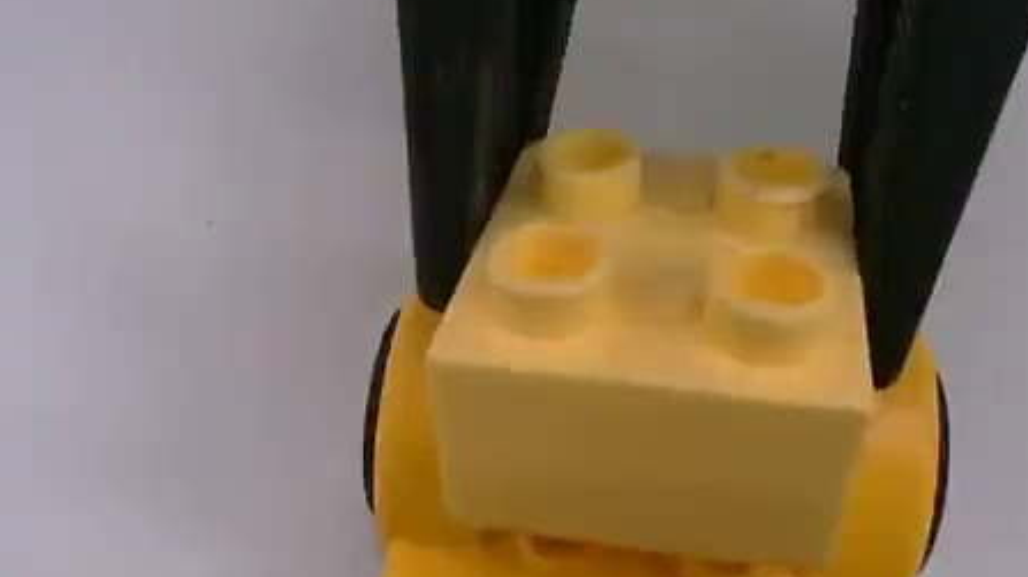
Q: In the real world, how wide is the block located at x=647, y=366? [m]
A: About 0.032 metres
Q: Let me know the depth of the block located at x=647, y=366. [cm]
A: About 6.7 centimetres
